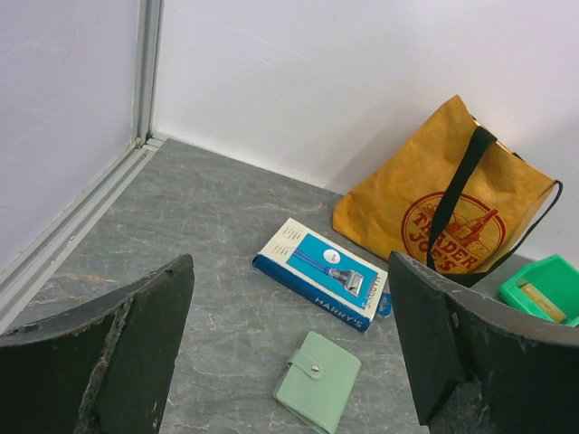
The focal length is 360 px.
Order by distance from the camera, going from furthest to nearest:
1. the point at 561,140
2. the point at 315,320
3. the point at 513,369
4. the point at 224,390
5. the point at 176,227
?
the point at 561,140 → the point at 176,227 → the point at 315,320 → the point at 224,390 → the point at 513,369

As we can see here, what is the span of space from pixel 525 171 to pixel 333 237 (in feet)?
1.043

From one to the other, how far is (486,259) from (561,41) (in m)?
0.409

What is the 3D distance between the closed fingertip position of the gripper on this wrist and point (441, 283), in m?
0.062

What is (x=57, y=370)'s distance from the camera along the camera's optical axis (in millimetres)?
64

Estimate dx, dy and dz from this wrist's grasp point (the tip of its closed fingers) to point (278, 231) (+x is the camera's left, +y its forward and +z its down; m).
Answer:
(0.025, 0.424, 0.001)

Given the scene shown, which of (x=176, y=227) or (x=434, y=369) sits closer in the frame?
(x=434, y=369)

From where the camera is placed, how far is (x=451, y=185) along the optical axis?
531 mm

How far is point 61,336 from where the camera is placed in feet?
0.222

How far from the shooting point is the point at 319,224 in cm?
67.5

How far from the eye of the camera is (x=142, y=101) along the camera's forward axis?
2.288 ft

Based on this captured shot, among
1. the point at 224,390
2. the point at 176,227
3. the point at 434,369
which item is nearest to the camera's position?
the point at 434,369

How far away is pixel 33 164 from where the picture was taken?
438mm

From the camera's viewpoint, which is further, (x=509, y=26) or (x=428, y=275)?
(x=509, y=26)

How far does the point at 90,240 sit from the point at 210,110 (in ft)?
1.201

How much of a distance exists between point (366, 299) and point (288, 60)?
45.4 centimetres

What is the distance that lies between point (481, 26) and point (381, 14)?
17.5 centimetres

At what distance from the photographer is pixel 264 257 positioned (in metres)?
0.522

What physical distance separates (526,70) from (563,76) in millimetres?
69

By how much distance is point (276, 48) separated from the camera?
0.650 m

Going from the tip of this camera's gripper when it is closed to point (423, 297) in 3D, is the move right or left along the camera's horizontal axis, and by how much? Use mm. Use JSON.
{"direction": "right", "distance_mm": 42}

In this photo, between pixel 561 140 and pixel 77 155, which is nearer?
pixel 77 155

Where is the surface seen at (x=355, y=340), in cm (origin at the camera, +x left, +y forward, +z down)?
(-8.6, 49.9, 17.3)

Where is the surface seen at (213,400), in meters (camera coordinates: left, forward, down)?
(0.087, 0.378, 0.196)

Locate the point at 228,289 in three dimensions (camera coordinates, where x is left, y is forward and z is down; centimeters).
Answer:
(9.3, 49.4, 10.0)

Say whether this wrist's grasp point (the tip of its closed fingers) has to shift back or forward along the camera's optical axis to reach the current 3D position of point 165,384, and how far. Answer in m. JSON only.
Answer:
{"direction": "back", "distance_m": 0.034}

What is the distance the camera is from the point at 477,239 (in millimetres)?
549
